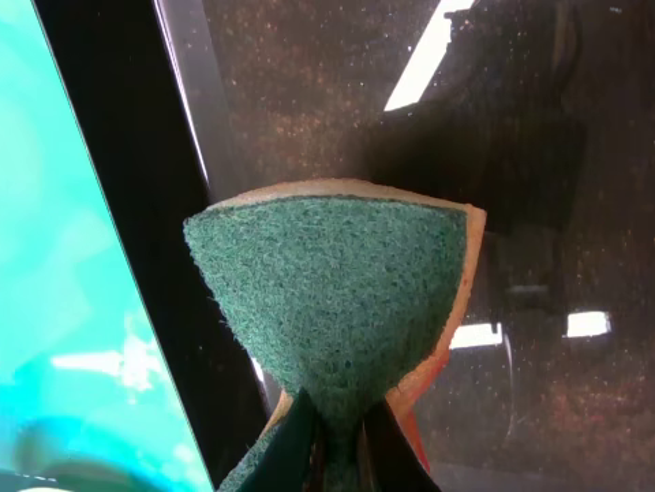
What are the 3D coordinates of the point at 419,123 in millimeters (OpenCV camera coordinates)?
(28, -37, 134)

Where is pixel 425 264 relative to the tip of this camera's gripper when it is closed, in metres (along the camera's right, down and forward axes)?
(0.015, -0.031, -0.016)

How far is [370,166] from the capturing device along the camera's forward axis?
0.472 ft

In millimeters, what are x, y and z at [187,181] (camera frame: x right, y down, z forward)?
(-52, -24, 165)

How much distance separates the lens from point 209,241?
0.085 m

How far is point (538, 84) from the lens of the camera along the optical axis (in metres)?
0.119

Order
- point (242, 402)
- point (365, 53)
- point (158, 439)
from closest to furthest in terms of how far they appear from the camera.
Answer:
point (365, 53) < point (242, 402) < point (158, 439)

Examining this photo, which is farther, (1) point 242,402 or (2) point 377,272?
(1) point 242,402

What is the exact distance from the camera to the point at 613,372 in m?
0.145

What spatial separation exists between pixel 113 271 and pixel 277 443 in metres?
0.167

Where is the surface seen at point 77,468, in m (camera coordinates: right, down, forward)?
(-0.161, 0.143, 0.287)

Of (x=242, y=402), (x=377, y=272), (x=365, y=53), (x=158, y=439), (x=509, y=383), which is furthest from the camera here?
(x=158, y=439)

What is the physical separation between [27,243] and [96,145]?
0.348 feet

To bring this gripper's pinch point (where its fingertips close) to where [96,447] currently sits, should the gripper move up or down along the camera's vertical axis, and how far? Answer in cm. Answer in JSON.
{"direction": "down", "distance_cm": 8.8}

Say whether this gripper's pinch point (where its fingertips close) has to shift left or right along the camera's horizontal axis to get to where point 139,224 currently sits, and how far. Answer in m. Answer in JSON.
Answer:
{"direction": "left", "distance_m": 0.067}

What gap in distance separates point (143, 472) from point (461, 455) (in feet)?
0.623

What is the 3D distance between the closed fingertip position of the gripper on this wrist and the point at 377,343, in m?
0.025

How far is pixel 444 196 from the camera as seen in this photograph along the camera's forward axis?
140 mm

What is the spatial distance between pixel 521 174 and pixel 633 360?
0.073 metres

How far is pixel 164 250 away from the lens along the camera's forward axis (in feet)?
0.531

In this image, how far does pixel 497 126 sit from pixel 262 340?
92mm

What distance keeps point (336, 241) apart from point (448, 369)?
0.109 meters

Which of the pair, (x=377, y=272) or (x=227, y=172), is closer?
(x=377, y=272)

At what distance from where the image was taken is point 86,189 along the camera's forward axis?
0.622 feet

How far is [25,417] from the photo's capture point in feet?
0.932

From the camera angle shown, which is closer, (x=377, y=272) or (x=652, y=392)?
(x=377, y=272)

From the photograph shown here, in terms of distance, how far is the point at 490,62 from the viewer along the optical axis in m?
0.120
